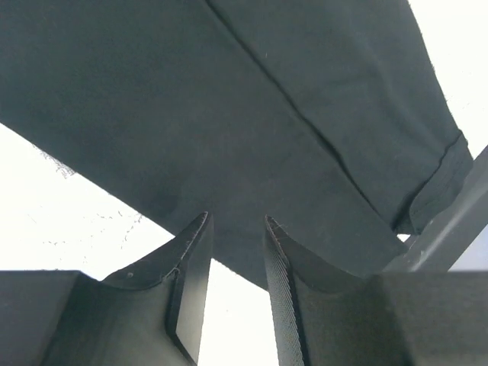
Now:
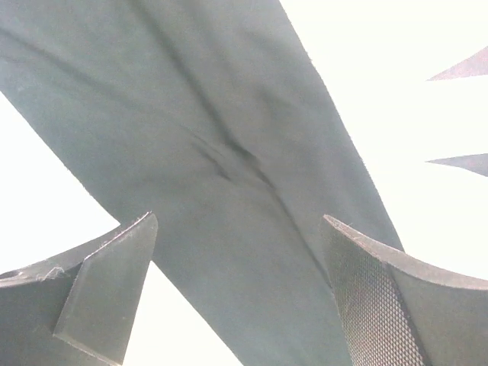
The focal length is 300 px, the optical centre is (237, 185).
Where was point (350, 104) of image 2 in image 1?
out of view
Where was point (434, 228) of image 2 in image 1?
out of view
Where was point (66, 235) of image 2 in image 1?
out of view
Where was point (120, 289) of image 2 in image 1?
on the gripper
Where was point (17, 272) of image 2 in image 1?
on the gripper
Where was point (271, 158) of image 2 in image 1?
out of view
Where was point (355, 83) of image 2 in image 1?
out of view
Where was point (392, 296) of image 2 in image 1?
on the gripper
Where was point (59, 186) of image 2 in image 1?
out of view
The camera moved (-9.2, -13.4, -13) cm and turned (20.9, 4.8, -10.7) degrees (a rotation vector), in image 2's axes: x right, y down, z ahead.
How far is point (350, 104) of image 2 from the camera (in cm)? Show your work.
Same point in image 1: out of view, so can't triangulate
Depth ~ 34.1 cm
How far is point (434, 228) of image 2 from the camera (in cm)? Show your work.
Same point in image 1: out of view, so can't triangulate
Depth ~ 43.3 cm
